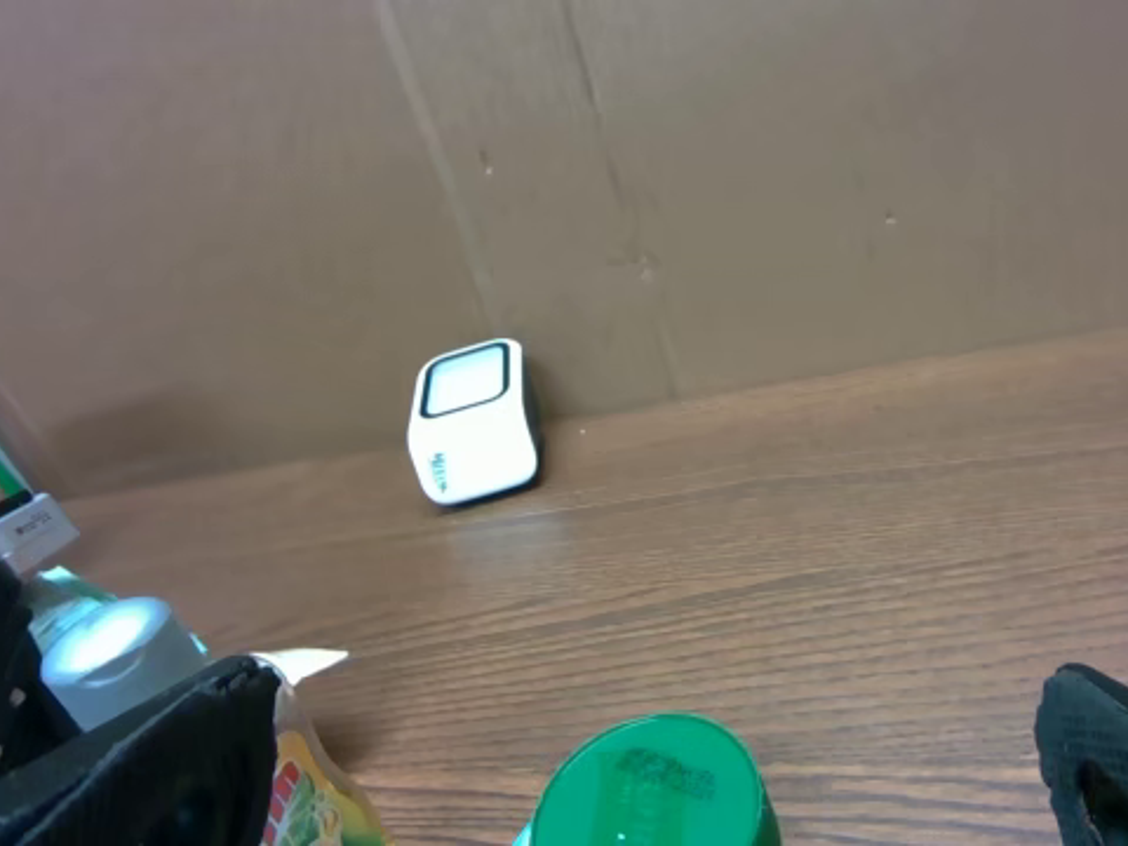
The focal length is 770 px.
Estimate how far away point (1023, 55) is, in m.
0.499
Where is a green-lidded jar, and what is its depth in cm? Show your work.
Location: (659, 786)
Endpoints: (553, 779), (760, 779)
Span in pixels = 760 - 553 = 207 px
Actual span ≈ 6.0 cm
Depth = focal length * actual span / span in pixels = 770 * 6.0 / 207 = 22.3 cm
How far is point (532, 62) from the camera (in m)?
0.559
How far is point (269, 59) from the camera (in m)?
0.598
